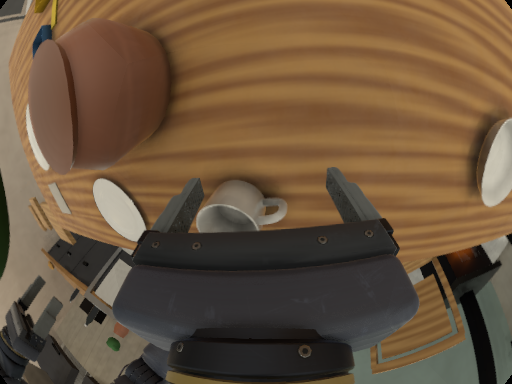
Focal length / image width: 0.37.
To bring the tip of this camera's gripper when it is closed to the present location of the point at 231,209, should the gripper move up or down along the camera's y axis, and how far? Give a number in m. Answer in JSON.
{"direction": "down", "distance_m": 0.037}

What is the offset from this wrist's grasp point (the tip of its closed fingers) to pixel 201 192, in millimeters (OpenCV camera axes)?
(-55, 9, 1)

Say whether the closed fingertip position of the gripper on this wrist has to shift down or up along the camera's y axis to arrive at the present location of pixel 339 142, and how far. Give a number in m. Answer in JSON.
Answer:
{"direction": "up", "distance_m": 0.055}

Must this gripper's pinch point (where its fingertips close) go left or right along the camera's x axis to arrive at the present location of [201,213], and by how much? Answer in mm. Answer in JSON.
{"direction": "left", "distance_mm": 81}

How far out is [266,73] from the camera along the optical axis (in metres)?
0.195

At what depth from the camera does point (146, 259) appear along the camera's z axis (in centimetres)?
6.7

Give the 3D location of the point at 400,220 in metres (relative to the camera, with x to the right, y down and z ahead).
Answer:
(0.252, 0.050, 0.261)

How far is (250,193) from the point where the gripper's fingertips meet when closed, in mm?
97

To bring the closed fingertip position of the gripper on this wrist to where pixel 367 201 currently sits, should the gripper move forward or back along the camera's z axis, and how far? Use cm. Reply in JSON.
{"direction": "back", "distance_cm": 5.8}

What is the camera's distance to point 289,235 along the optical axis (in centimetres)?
7.3

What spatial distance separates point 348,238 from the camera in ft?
0.220

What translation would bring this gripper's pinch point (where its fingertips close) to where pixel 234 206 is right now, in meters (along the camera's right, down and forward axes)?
(-0.032, 0.026, 0.060)

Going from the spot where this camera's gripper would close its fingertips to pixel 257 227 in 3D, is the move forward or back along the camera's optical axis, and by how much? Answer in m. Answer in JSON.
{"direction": "forward", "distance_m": 0.069}

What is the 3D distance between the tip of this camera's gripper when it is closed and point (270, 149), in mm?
97

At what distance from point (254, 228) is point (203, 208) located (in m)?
0.096

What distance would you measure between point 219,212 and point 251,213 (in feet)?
0.328

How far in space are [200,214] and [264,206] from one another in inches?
3.68

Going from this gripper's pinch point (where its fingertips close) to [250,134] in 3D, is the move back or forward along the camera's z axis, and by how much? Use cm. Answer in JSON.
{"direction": "forward", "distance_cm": 7.7}

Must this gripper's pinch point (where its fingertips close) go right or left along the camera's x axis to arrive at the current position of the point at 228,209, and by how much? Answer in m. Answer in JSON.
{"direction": "left", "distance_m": 0.052}

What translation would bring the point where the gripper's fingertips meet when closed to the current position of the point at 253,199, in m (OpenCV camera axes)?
(-0.010, 0.019, 0.090)
